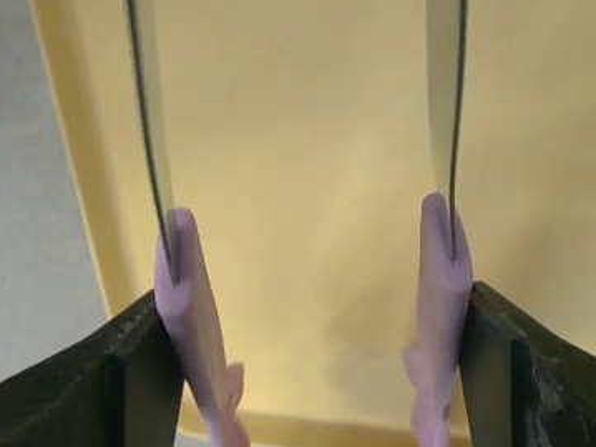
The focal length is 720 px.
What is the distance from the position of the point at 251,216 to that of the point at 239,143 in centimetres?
2.5

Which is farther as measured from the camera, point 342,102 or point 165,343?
point 342,102

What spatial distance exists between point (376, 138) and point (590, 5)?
0.225 ft

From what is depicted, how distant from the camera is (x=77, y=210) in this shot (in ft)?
0.953

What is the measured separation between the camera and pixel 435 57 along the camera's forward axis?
0.631 ft

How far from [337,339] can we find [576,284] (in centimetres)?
8.1

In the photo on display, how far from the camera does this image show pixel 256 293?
0.252 meters

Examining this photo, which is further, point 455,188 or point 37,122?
point 37,122

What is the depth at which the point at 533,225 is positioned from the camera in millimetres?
195

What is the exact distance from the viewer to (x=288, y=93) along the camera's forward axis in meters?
0.223

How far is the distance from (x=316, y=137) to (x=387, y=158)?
2.4cm

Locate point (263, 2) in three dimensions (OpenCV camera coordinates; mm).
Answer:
(-10, -67, 218)

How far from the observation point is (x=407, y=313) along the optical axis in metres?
0.223

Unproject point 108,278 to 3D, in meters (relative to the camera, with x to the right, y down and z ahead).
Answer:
(-0.072, 0.021, 0.278)

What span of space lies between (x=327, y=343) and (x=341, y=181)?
57 mm

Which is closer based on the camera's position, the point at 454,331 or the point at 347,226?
the point at 454,331

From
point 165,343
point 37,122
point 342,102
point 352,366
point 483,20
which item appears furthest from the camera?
point 37,122

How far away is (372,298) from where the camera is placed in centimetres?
22.8

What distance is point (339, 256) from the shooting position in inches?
9.06

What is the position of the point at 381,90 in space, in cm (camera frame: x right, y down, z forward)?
(2.4, -3.8, 20.7)

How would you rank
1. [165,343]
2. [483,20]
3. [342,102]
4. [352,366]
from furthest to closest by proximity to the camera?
[352,366]
[342,102]
[483,20]
[165,343]

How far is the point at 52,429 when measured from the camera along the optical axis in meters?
0.079

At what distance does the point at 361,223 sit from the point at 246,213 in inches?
1.68
